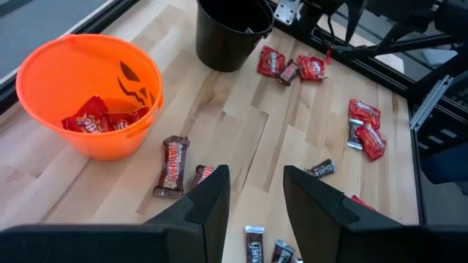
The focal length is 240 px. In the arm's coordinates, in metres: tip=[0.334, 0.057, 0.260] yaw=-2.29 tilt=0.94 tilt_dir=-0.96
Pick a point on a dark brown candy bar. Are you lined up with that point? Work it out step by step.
Dark brown candy bar: at (168, 188)
Spot straight below the gripper: (185, 244)
Error right in the picture ≈ -0.034 m
Error up in the picture ≈ 0.069 m
Picture right, in the arm's axes = (cos(yaw), sin(yaw)) = (cos(-2.29), sin(-2.29)) = (-0.659, -0.752)
Picture up, in the arm's axes = (-sin(yaw), cos(yaw)) = (0.752, -0.659)
Move = error right * picture right + error up * picture up = -0.034 * (-0.659, -0.752) + 0.069 * (0.752, -0.659) = (0.074, -0.020) m
Target = tip + move = (0.334, 0.057) + (0.074, -0.020) = (0.408, 0.037) m
Distance to move = sqrt(0.074^2 + (-0.020)^2) = 0.077 m
Lined up (within 0.02 m)? 0.077 >= 0.02, so no
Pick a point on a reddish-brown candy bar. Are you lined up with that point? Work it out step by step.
Reddish-brown candy bar: at (88, 121)
Spot straight below the gripper: (185, 244)
Error right in the picture ≈ -0.159 m
Error up in the picture ≈ 0.153 m
Picture right, in the arm's axes = (cos(yaw), sin(yaw)) = (cos(-2.29), sin(-2.29)) = (-0.659, -0.752)
Picture up, in the arm's axes = (-sin(yaw), cos(yaw)) = (0.752, -0.659)
Move = error right * picture right + error up * picture up = -0.159 * (-0.659, -0.752) + 0.153 * (0.752, -0.659) = (0.220, 0.019) m
Target = tip + move = (0.334, 0.057) + (0.220, 0.019) = (0.554, 0.076) m
Distance to move = sqrt(0.220^2 + 0.019^2) = 0.221 m
Lined up (within 0.02 m)? 0.221 >= 0.02, so no
